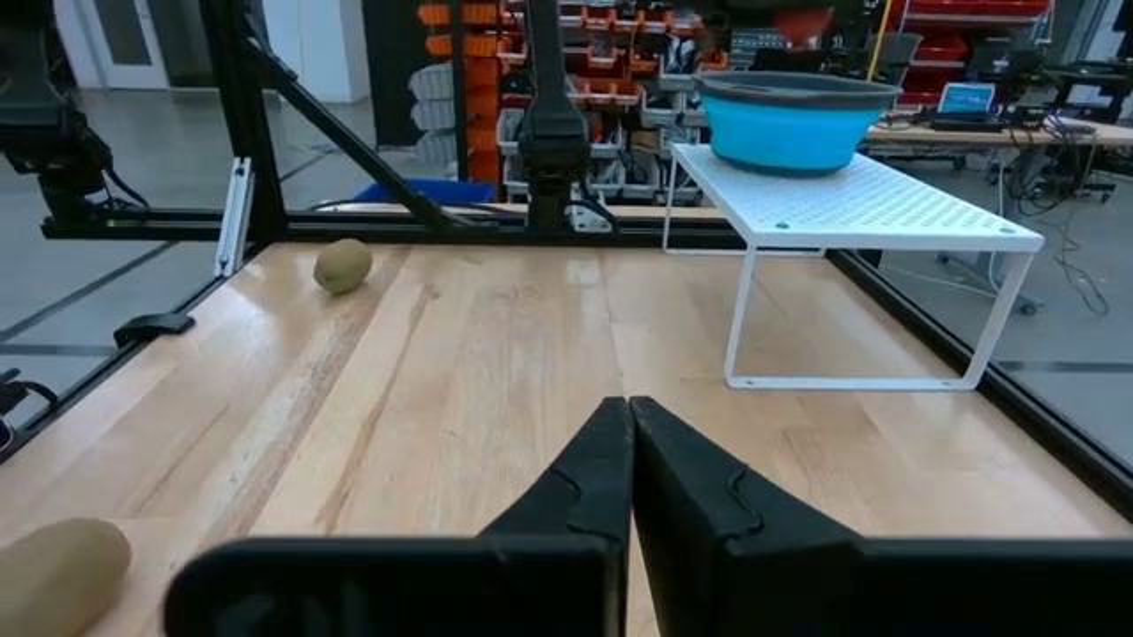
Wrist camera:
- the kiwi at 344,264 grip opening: 63 millimeters
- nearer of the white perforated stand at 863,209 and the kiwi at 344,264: the white perforated stand
